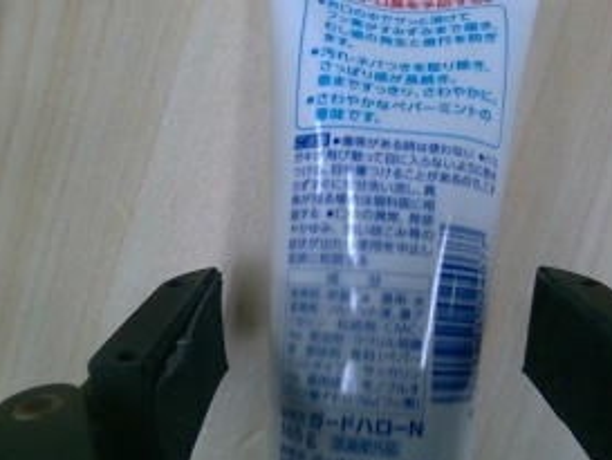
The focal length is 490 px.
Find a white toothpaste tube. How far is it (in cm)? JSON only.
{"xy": [397, 70], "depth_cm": 9.8}
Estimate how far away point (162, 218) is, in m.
0.119
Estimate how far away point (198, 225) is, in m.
0.120
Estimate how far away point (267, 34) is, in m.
0.117
